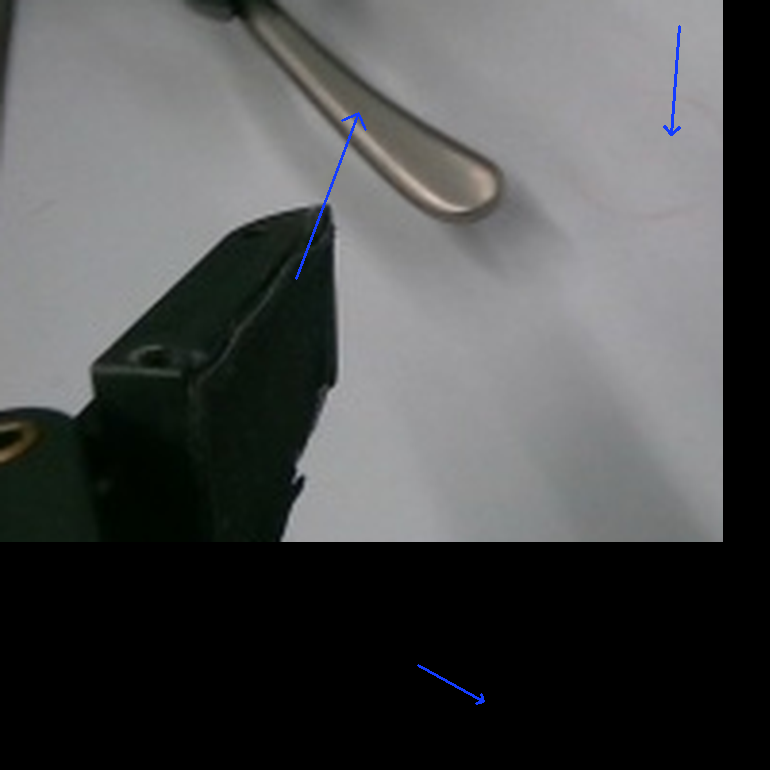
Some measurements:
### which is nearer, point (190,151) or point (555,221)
Point (555,221)

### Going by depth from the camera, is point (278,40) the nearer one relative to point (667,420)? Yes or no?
No

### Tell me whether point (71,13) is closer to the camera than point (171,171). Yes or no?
No

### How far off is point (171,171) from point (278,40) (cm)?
5.1 centimeters

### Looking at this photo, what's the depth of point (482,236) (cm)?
19.6 centimeters

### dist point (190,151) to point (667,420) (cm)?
15.0 centimeters

